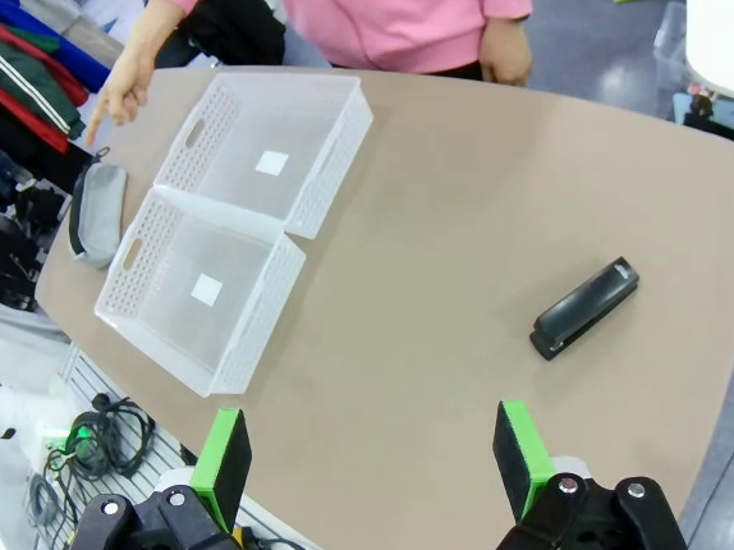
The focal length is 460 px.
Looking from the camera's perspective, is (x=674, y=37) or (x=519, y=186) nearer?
(x=519, y=186)

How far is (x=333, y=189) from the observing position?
582 millimetres

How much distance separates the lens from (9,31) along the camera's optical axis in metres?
1.259

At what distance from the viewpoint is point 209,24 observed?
1.773 meters

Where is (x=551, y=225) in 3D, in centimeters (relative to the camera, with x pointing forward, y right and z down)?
(46.8, 19.7, -5.3)

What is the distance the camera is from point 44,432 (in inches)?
30.36

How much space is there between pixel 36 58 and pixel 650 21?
2.501 meters

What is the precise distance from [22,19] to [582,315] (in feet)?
7.205

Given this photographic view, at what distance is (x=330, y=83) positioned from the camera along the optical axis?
576 mm

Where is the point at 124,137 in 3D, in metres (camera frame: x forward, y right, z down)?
(0.896, -0.533, -0.305)

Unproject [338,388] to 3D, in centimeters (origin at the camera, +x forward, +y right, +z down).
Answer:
(50.7, -3.2, 12.6)

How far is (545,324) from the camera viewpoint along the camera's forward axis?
0.383 m

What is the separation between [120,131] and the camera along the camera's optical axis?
3.008 ft

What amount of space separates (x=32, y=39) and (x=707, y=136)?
84.76 inches

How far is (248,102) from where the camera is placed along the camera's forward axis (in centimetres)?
72.3

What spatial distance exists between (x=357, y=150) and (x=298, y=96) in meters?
0.132

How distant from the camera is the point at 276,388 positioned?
1.768 ft

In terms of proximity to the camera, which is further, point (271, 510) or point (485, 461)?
point (271, 510)

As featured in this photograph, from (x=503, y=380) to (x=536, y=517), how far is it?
1.226ft

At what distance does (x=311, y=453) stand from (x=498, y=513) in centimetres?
21.5

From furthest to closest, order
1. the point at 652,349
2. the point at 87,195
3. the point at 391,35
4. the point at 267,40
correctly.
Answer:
the point at 267,40 > the point at 87,195 > the point at 391,35 > the point at 652,349

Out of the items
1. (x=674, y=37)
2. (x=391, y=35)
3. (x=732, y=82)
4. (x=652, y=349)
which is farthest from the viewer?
(x=674, y=37)

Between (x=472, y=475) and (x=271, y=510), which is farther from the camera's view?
(x=271, y=510)
